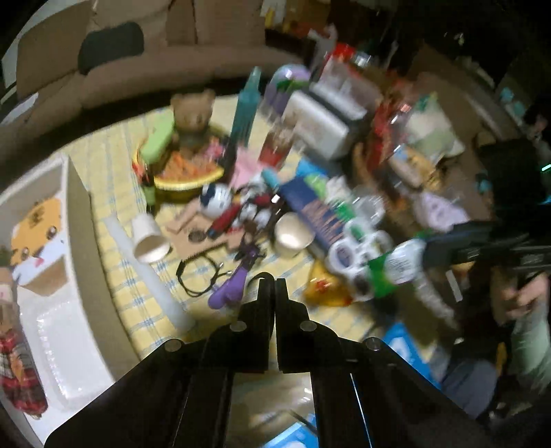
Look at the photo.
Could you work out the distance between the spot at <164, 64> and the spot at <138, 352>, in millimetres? 1119
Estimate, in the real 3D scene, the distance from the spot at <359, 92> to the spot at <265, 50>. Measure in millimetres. 1133
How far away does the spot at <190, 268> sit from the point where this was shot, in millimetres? 266
